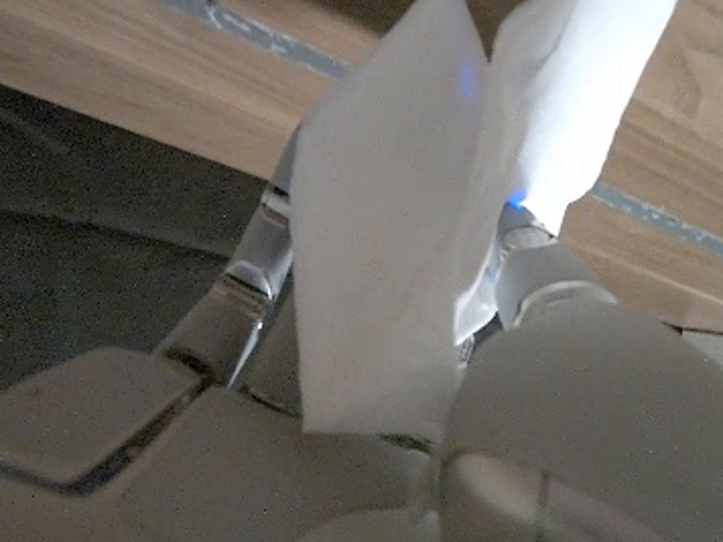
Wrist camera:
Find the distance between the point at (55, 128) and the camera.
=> 39.6 centimetres.
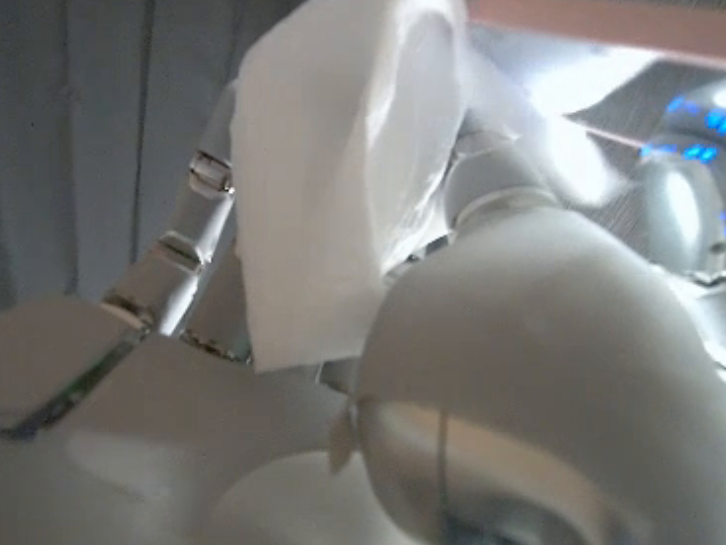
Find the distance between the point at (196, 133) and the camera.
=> 58.7 centimetres.
